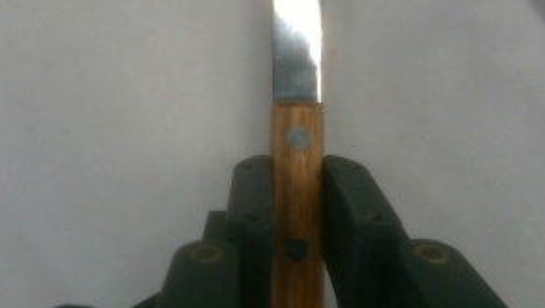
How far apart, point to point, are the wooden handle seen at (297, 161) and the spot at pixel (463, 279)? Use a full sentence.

The vector from the wooden handle seen at (297, 161) to the spot at pixel (463, 279) has a length of 39 mm.

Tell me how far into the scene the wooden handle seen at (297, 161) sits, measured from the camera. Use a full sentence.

From the viewpoint of this photo, the wooden handle seen at (297, 161) is 88 mm away.

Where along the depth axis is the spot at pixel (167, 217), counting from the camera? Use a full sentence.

The distance from the camera to the spot at pixel (167, 217) is 120 mm.

